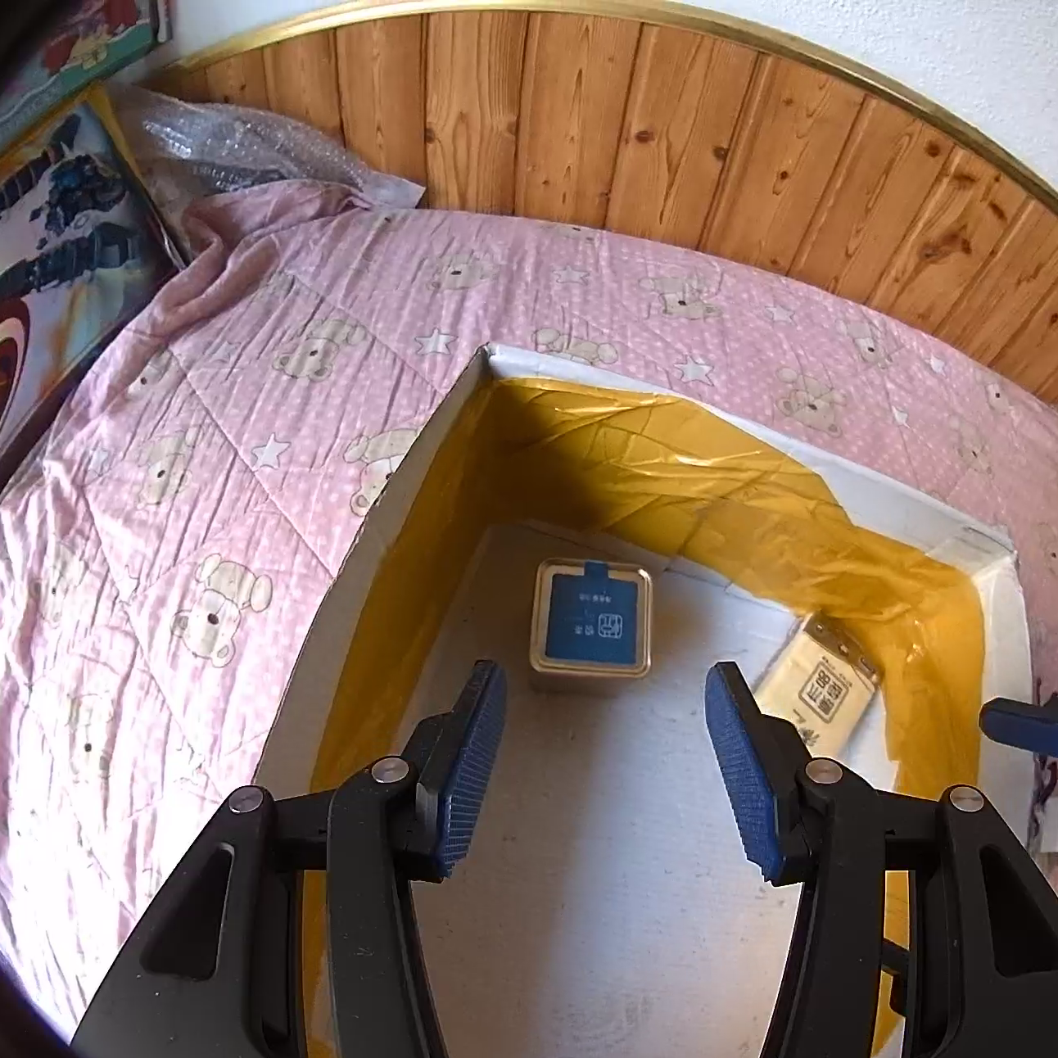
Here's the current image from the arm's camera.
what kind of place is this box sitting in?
on a bed, by a wood-panelled wall
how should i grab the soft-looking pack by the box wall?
gently, without squeezing it hard
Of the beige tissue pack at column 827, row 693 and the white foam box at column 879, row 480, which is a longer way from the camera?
The beige tissue pack.
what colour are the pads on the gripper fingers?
dark blue
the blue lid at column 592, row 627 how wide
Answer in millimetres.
46 millimetres.
